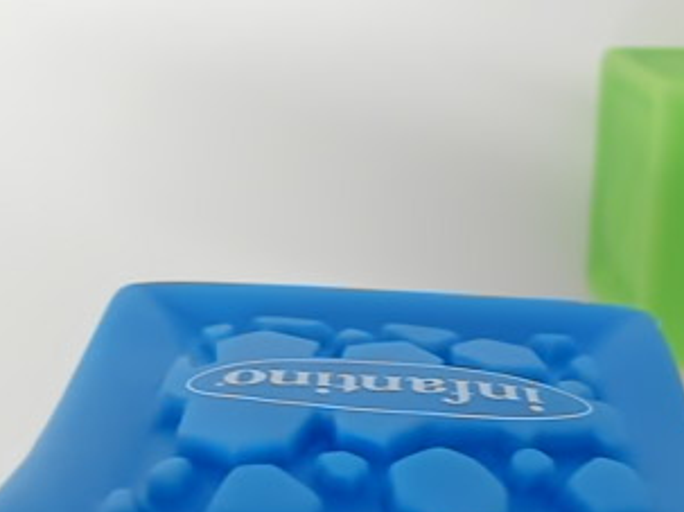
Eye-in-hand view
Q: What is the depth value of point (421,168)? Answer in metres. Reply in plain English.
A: The camera is separated from point (421,168) by 0.256 metres.
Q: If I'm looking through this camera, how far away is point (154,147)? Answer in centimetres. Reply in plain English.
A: Point (154,147) sits 25.7 centimetres from the camera.
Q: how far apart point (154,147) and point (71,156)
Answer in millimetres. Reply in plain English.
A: distance from point (154,147) to point (71,156) is roughly 19 millimetres
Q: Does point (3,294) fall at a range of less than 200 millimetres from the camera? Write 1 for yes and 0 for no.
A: 0
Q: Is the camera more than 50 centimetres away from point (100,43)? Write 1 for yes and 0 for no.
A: 0
